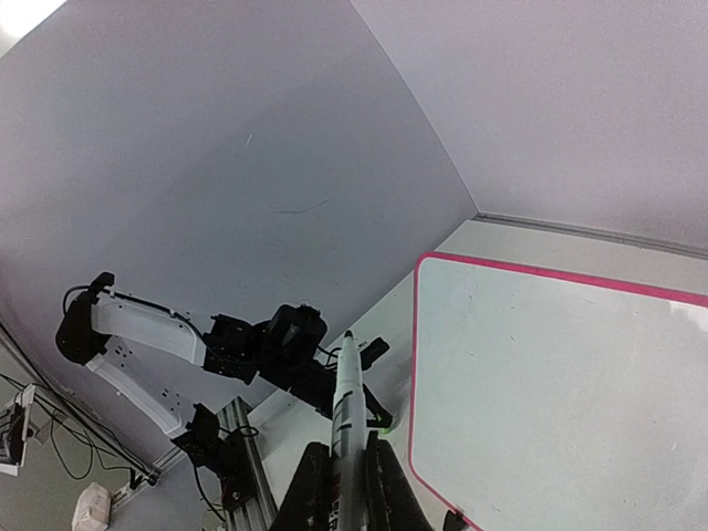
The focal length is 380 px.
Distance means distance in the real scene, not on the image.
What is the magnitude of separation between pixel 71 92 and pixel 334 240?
0.651 meters

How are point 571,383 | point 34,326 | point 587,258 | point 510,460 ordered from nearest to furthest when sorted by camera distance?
point 571,383
point 510,460
point 587,258
point 34,326

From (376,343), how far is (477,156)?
1.667ft

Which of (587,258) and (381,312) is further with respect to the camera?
(381,312)

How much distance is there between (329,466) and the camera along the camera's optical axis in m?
0.078

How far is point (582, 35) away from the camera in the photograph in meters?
0.379

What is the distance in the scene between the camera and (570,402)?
223 mm

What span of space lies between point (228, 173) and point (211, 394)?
0.485m

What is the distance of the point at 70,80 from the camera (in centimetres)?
55.9

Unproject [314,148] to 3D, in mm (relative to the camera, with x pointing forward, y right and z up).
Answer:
(775, -65, 249)

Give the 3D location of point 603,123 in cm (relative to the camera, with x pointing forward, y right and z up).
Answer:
(45.6, 38.8, 21.6)

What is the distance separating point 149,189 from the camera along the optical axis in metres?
0.668

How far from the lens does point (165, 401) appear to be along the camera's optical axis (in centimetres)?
54.9

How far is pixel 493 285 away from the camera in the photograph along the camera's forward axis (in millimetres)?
289

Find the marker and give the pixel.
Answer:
(345,398)

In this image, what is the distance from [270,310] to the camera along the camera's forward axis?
2.640 feet

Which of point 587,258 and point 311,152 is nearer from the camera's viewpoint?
point 587,258

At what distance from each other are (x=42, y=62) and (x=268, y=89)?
1.634 feet
